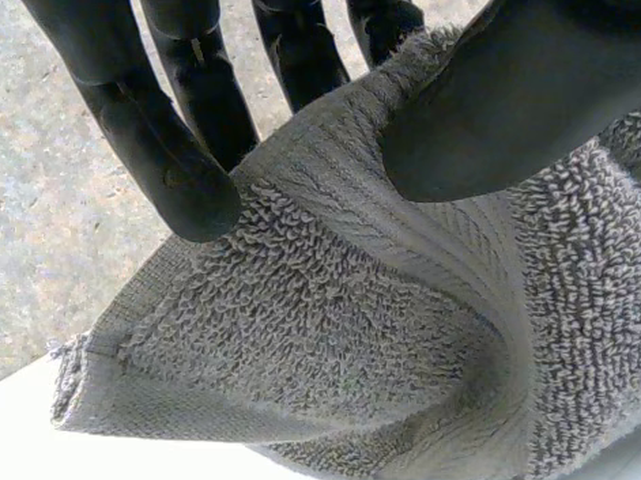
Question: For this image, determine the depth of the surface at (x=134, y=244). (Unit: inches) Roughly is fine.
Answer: Around 25in.

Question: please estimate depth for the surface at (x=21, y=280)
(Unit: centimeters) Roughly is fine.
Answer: 59cm, roughly.

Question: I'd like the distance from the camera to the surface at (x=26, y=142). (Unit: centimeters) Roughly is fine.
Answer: The camera is 57cm from the surface at (x=26, y=142).

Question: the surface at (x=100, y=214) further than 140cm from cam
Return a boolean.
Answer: false

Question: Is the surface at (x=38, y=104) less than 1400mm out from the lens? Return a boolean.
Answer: true

